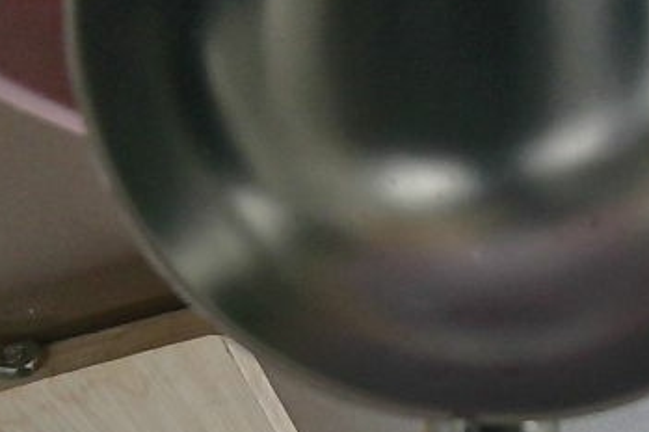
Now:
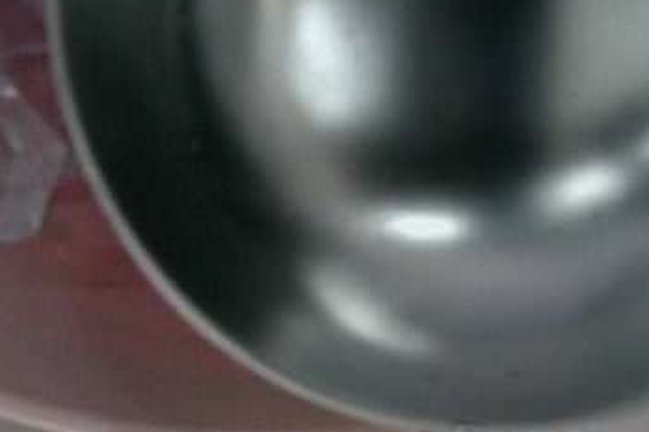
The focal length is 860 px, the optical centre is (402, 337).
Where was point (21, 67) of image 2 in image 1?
out of view
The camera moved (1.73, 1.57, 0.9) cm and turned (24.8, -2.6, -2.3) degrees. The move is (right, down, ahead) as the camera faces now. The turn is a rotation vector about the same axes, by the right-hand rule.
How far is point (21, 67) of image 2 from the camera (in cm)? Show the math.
Same point in image 1: out of view, so can't triangulate
Depth: about 15.1 cm
